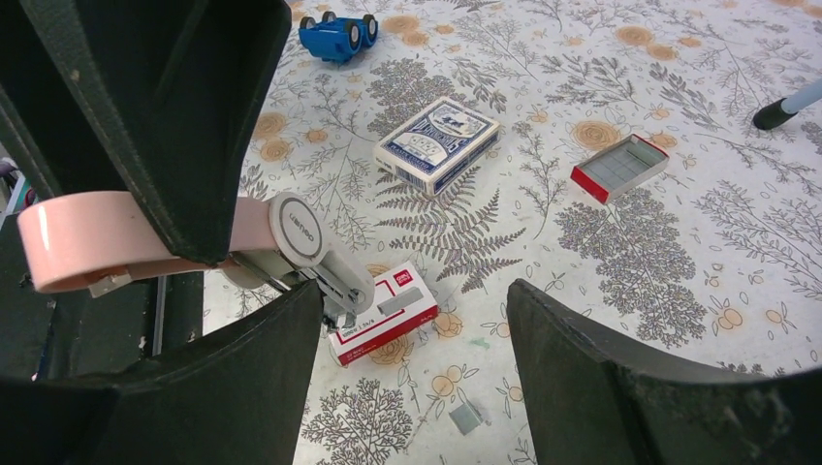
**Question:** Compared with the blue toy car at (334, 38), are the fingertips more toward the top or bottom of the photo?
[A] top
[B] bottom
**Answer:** [B] bottom

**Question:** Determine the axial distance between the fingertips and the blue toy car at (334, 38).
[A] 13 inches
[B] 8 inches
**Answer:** [A] 13 inches

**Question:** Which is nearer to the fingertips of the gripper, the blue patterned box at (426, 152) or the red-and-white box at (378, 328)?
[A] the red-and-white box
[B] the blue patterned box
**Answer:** [A] the red-and-white box

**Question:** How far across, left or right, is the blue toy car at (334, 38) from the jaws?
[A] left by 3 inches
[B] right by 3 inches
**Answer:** [A] left by 3 inches

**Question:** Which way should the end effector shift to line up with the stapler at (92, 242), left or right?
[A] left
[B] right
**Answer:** [A] left

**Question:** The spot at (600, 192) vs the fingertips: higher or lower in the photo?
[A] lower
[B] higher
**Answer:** [B] higher

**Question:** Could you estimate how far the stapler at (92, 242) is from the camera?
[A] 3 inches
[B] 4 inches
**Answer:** [A] 3 inches

